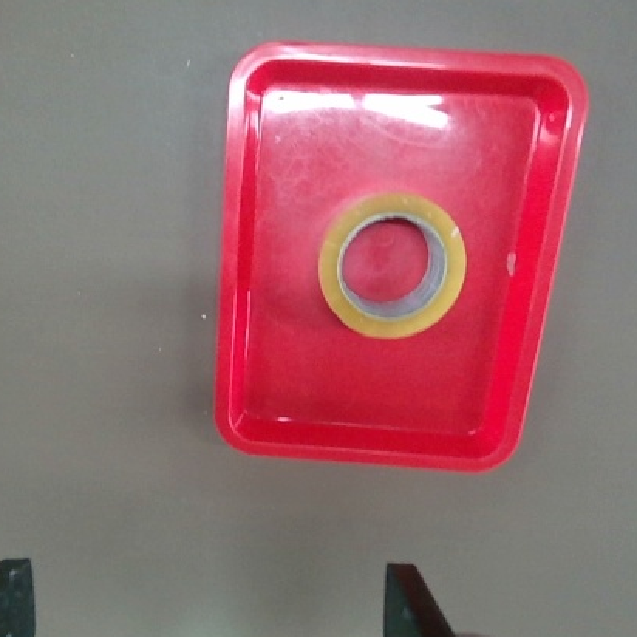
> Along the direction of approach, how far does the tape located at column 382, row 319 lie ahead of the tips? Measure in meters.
About 0.31 m.
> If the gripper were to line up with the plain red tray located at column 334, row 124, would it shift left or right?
The plain red tray located at column 334, row 124? right.
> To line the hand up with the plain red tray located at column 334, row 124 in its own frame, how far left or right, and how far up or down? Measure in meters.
The gripper should go 0.08 m right and 0.21 m up.
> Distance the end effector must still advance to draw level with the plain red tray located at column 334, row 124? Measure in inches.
About 13 in.
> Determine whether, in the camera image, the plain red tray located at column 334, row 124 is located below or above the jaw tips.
In the camera image, the plain red tray located at column 334, row 124 is above the jaw tips.
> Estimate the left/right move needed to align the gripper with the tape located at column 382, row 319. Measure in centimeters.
Just about 11 cm right.
